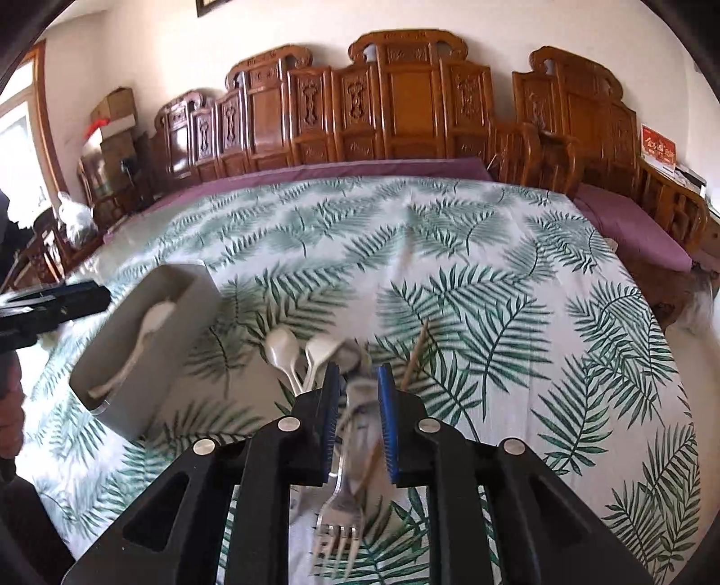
lens-to-surface at [273, 108] distance ... 106.6 centimeters
the metal fork at pixel [340, 518] → the tray at pixel [135, 401] length ... 19.5 centimeters
lens-to-surface at [221, 309] distance ... 29.5 centimeters
the tray at pixel [135, 401] distance to camera ... 17.4 centimeters
measured depth of the metal fork at pixel [340, 518] ... 13.2 centimeters
depth to the surface at [266, 252] ... 37.6 centimeters
sensor-to-chopstick at pixel [416, 353] distance ... 22.2 centimeters
